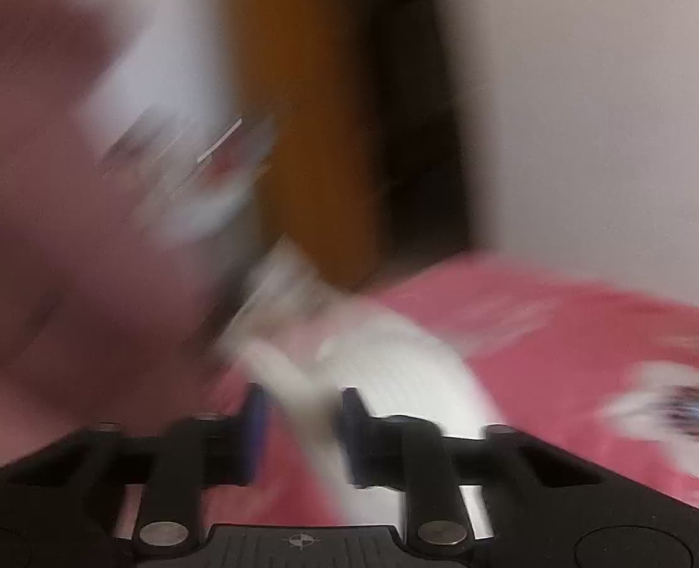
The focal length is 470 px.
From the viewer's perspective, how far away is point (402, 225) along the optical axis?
258.4cm

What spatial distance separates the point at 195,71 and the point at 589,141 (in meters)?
1.534

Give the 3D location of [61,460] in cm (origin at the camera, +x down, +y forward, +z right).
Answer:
(3.4, 7.4, -5.5)

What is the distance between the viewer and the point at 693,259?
1206 millimetres

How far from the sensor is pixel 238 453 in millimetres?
94

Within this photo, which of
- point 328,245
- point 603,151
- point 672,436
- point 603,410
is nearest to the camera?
point 672,436

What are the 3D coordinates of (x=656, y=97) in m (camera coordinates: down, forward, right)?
(-0.569, 1.144, 0.965)

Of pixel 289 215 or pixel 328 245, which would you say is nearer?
pixel 289 215

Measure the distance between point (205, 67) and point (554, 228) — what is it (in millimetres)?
1522

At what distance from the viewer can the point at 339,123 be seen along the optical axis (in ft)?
7.020

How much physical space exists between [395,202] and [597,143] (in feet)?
4.519

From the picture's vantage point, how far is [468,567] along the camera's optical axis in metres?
0.054

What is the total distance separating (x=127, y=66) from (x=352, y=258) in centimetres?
138.9

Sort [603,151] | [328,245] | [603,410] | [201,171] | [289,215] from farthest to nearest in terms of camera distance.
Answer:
[328,245] > [289,215] > [201,171] > [603,151] > [603,410]

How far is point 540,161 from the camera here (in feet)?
5.082

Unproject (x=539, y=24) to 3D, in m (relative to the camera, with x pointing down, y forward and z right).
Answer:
(-0.881, 1.343, 0.674)

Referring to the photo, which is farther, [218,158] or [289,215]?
[289,215]

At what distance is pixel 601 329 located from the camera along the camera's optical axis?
2.124 feet

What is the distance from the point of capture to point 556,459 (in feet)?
0.271

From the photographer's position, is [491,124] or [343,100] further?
[343,100]

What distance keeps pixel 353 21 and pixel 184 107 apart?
0.966 m

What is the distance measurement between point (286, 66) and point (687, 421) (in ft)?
5.874

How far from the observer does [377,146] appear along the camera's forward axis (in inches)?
103.48
